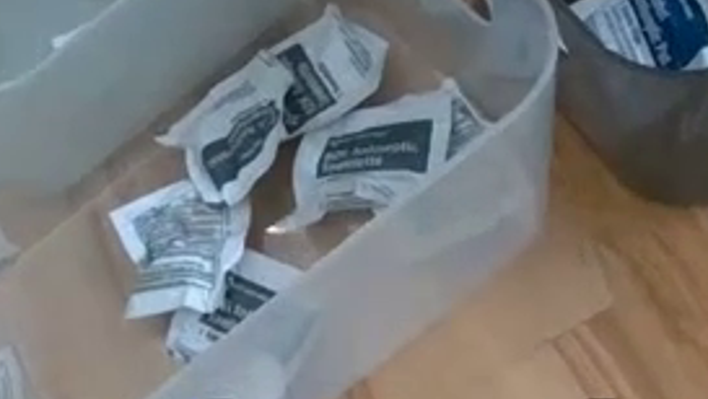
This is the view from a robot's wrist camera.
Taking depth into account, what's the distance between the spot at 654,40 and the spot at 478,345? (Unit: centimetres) That's roughly 10.7 centimetres.
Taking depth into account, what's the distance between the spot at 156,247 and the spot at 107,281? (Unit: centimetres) That's roughly 3.3 centimetres.
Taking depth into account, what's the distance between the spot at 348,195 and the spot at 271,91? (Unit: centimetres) That's roughly 5.4 centimetres.
